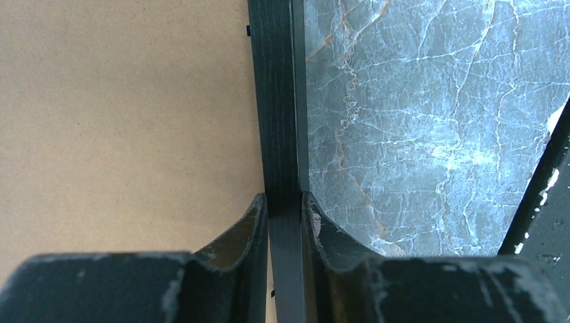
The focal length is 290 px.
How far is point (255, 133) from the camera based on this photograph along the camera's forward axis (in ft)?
0.494

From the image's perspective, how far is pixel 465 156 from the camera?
0.141m

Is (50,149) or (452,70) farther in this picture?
(50,149)

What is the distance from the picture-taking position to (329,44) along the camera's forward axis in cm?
13.6

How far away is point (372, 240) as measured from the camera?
169mm

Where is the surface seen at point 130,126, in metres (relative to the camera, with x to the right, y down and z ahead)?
(-0.086, -0.019, 0.156)

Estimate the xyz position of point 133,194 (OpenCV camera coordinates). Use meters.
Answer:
(-0.094, 0.019, 0.174)

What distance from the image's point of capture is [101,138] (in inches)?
6.37

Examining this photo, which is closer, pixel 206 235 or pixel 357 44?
pixel 357 44

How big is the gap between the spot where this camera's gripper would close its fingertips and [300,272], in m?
0.043

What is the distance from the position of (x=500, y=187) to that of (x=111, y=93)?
0.665ft

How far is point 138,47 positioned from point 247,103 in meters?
0.057

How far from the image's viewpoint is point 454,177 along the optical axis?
14.6 centimetres

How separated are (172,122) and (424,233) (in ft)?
0.492

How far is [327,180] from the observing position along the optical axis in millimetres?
161

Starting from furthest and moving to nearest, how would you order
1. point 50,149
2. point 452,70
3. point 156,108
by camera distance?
point 50,149 > point 156,108 > point 452,70

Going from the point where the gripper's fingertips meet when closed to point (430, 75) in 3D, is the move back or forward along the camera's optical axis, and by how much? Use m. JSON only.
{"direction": "back", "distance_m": 0.018}

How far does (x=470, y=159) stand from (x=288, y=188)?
0.296 feet

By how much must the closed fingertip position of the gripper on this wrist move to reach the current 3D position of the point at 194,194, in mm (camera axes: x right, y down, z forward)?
(-53, 0, 20)

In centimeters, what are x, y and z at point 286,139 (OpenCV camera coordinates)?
(-0.1, -1.1, 13.5)

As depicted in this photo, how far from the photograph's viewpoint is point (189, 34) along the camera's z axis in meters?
0.135

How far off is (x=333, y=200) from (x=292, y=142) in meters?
0.049

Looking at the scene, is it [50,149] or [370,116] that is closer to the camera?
[370,116]

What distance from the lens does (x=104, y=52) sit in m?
0.141

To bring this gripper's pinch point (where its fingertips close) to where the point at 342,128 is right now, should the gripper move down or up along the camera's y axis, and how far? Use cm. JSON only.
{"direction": "up", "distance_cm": 3.6}

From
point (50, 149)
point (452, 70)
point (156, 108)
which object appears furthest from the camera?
point (50, 149)

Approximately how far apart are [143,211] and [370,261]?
0.176 m
